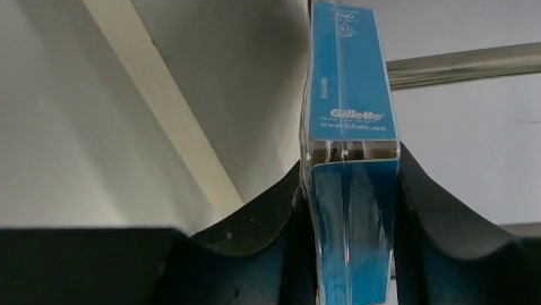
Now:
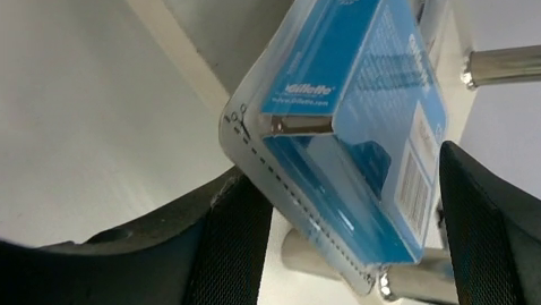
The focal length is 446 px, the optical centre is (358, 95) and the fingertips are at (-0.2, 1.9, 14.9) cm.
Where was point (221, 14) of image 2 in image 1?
[168, 10]
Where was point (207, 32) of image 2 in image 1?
[158, 27]
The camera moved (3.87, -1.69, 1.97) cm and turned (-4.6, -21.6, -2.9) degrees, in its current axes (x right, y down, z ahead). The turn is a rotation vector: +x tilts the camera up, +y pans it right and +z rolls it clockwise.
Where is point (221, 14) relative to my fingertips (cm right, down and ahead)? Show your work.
Same point in image 1: (168, 10)
Lens distortion: small
With the camera's turn undone = (168, 10) rotated by (4.6, 21.6, 2.9) degrees = (350, -25)
Shift in x = 350 - 221 = 129 px
Pixels from centre = 350 - 358 = -8 px
Depth = (focal length * move right - pixels from centre * move ahead) / shift = (446 * 3.87 - (-8) * 1.97) / 129 = (1726.02 - (-15.76)) / 129 = 1741.78 / 129 = 13.5 cm
Right of the camera = (x - centre x) * depth / focal length = (221 - 358) * 13.5 / 446 = -4.1 cm
Down from the camera = (y - centre y) * depth / focal length = (14 - 95) * 13.5 / 446 = -2.5 cm
From the fingertips = (right, down, depth) - fingertips = (-4.1, -2.5, 13.5) - (-0.2, 1.9, 14.9) = (-3.9, -4.4, -1.4) cm
Between the fingers? no
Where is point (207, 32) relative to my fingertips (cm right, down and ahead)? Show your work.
Same point in image 1: (158, 27)
Lens distortion: small
With the camera's turn undone = (158, 27) rotated by (4.6, 21.6, 2.9) degrees = (341, -8)
Shift in x = 341 - 207 = 134 px
Pixels from centre = 341 - 358 = -17 px
Depth = (focal length * move right - pixels from centre * move ahead) / shift = (446 * 3.87 - (-17) * 1.97) / 134 = (1726.02 - (-33.49)) / 134 = 1759.51 / 134 = 13.1 cm
Right of the camera = (x - centre x) * depth / focal length = (207 - 358) * 13.1 / 446 = -4.4 cm
Down from the camera = (y - centre y) * depth / focal length = (32 - 95) * 13.1 / 446 = -1.9 cm
From the fingertips = (right, down, depth) - fingertips = (-4.4, -1.9, 13.1) - (-0.2, 1.9, 14.9) = (-4.2, -3.8, -1.8) cm
Between the fingers? no
